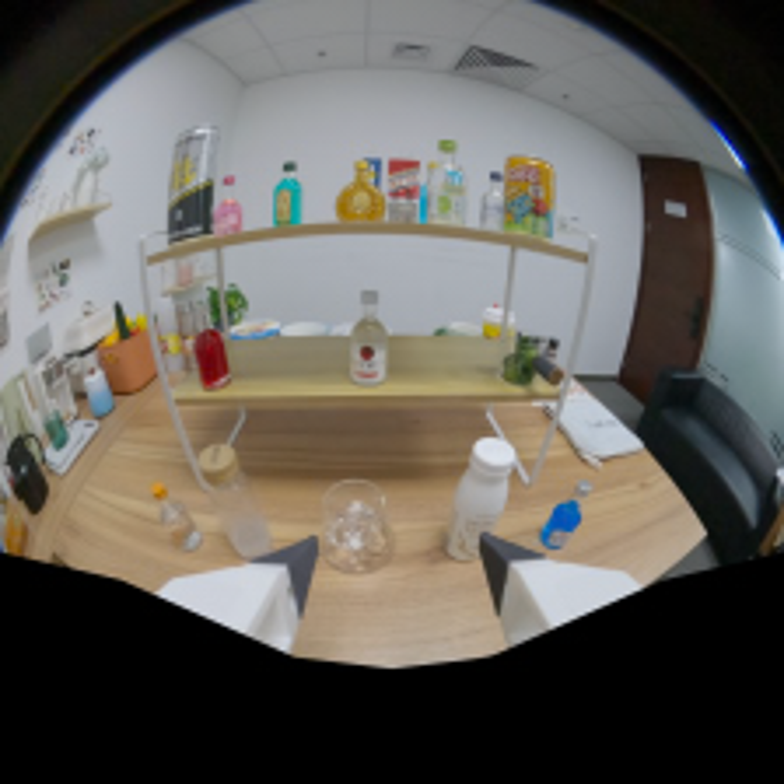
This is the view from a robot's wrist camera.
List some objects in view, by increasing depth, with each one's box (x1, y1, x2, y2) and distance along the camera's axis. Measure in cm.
- yellow drink can: [504, 154, 556, 238]; 22.0 cm
- clear liquor bottle: [427, 140, 469, 224]; 23.1 cm
- white plastic bottle: [444, 438, 514, 560]; 25.3 cm
- small bottle with orange cap: [150, 483, 203, 553]; 25.4 cm
- white plastic bottle: [200, 444, 273, 560]; 25.5 cm
- clear glass cup: [322, 480, 392, 574]; 27.4 cm
- small blue bottle: [539, 483, 592, 550]; 28.7 cm
- red bottle: [192, 304, 231, 392]; 28.9 cm
- clear liquor bottle: [350, 290, 388, 385]; 30.4 cm
- teal bottle: [273, 161, 301, 228]; 30.8 cm
- golden glass bottle: [336, 161, 385, 220]; 33.1 cm
- two-tier wooden shelf: [140, 220, 598, 486]; 36.4 cm

